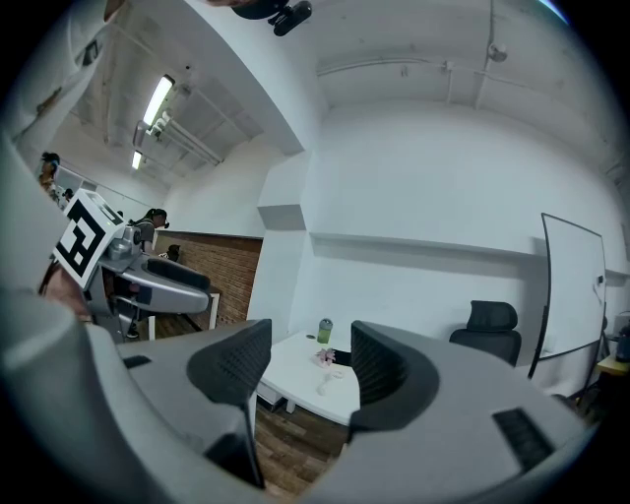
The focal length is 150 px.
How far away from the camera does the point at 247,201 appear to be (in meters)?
1.525

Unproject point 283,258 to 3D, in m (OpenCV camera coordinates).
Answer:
(-0.232, 0.073, 1.074)

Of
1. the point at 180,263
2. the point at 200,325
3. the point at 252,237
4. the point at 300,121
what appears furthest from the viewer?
the point at 180,263

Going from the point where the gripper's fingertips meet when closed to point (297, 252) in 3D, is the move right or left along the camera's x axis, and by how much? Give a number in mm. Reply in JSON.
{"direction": "left", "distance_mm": 111}

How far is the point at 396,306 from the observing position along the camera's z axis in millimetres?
862

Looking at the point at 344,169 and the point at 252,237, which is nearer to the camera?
the point at 344,169

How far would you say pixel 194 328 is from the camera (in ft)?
5.355

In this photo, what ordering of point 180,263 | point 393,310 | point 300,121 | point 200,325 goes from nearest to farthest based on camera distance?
point 393,310 → point 300,121 → point 200,325 → point 180,263

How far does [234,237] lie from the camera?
5.460 ft

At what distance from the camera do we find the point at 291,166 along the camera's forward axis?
1.067 m

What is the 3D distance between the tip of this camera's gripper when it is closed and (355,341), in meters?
0.040

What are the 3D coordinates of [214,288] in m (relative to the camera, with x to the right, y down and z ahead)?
(-1.219, 0.492, 1.574)

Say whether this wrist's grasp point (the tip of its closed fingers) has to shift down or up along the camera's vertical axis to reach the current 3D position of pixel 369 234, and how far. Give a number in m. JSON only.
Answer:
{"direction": "up", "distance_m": 0.138}

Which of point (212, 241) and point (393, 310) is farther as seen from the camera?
point (212, 241)

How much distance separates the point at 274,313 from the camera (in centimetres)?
99.5

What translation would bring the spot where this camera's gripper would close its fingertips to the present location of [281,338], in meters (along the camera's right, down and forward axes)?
(-0.225, 0.569, 0.820)

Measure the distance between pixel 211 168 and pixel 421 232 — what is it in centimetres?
338.7

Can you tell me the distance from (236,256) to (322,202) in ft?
3.771

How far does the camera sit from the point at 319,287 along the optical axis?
3.613 ft

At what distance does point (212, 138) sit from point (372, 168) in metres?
2.818

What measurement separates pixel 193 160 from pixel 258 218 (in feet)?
10.328

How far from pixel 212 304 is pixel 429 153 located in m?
2.550

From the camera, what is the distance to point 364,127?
1.118m

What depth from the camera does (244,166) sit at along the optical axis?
177.3 centimetres

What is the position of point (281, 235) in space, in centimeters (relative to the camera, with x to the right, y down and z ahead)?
(-26.0, -9.8, 113.2)

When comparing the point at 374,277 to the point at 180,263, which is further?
the point at 180,263

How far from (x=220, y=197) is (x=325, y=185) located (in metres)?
1.596
